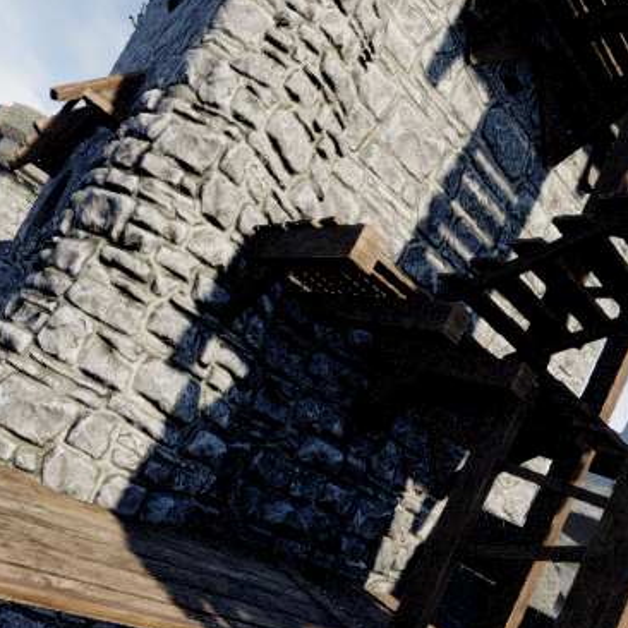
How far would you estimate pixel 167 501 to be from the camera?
584 cm

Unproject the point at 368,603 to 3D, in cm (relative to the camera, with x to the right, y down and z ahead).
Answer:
(77, 414, 746)

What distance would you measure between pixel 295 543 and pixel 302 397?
2.02 meters

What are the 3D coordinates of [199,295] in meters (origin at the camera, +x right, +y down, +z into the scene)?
(-1.25, -0.17, 5.97)

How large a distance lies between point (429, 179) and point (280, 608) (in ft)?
20.9

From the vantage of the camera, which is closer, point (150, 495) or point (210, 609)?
point (210, 609)

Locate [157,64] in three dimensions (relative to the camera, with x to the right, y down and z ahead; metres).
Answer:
(-2.35, -3.64, 8.50)

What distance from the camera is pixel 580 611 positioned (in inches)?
132

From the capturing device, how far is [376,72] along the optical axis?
793cm

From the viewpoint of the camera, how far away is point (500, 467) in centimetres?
610

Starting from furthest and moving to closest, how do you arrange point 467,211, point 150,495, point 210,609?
point 467,211 > point 150,495 > point 210,609

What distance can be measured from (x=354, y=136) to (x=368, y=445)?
14.4 ft

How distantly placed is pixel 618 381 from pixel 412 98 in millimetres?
4829

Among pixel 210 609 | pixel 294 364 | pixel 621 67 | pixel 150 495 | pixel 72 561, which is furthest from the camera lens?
pixel 621 67

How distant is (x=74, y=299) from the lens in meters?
5.61

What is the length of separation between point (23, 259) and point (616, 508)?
8.35 meters

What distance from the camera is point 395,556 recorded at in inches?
348

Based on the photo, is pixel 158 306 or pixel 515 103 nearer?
pixel 158 306

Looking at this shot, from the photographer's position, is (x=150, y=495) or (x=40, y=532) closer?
(x=40, y=532)

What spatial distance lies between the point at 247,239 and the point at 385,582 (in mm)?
6091

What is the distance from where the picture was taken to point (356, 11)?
24.5 feet

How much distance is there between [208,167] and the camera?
6.17 meters

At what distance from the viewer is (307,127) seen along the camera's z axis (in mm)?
7019
